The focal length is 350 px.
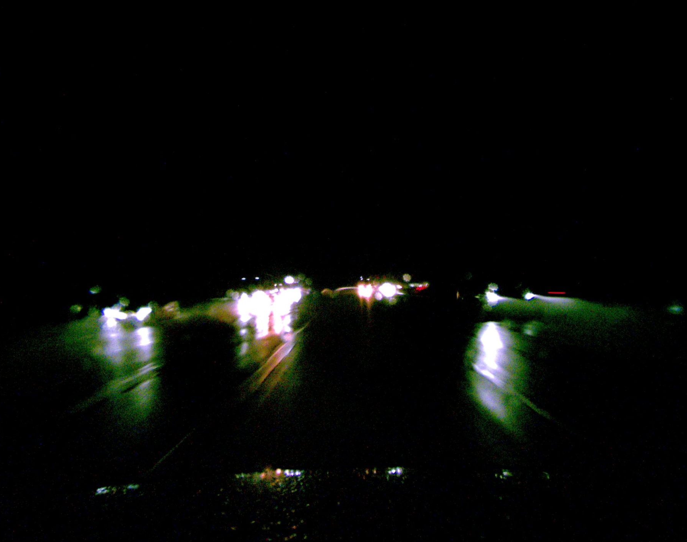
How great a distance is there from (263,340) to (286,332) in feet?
6.47

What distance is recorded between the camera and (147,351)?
379 inches

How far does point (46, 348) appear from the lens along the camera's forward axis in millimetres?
11373

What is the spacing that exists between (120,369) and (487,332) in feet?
35.0

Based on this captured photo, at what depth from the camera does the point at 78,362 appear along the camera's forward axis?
8.53 metres

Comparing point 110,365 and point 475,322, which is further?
point 475,322

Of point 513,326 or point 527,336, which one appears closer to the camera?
point 527,336

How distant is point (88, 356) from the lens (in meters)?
9.43

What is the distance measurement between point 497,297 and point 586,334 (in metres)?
7.91

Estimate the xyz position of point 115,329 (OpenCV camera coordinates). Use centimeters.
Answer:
(-1100, 284, 1668)

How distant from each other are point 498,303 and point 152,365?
1614 cm

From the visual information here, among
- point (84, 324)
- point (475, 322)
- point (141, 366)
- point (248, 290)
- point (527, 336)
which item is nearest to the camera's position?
point (141, 366)

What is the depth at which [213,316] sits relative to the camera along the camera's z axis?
22.2 meters

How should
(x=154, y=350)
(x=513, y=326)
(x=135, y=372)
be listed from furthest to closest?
(x=513, y=326) > (x=154, y=350) > (x=135, y=372)

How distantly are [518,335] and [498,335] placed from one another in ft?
1.87

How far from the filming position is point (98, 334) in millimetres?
14929

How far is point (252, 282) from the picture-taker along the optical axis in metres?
47.9

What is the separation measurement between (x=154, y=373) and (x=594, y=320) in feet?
52.2

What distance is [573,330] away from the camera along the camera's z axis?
11578 millimetres

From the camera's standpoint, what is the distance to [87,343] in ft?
39.7

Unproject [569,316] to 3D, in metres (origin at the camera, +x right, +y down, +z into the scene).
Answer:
(11.13, 2.23, 16.97)

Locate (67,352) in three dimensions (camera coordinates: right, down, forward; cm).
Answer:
(-818, 242, 1021)
